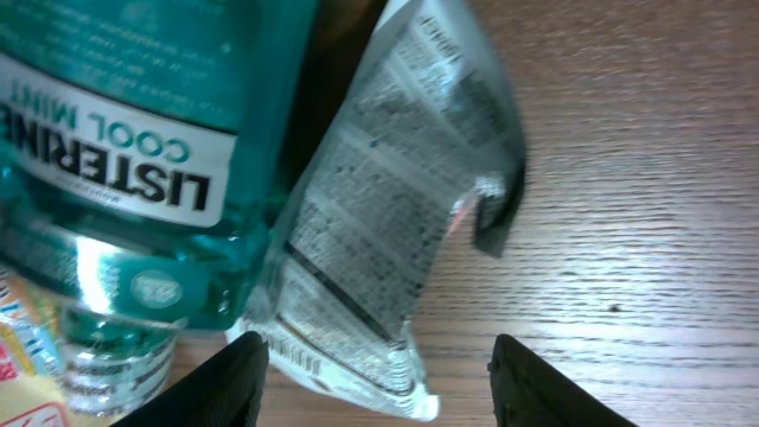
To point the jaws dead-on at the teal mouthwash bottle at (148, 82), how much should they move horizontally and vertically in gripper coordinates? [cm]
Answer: left 5 cm, then up 6 cm
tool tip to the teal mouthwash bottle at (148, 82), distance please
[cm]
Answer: 8 cm
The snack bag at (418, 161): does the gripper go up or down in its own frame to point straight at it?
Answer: up
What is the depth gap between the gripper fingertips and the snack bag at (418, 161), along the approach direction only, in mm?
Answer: 16 mm
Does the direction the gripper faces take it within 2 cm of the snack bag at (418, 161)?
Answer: no
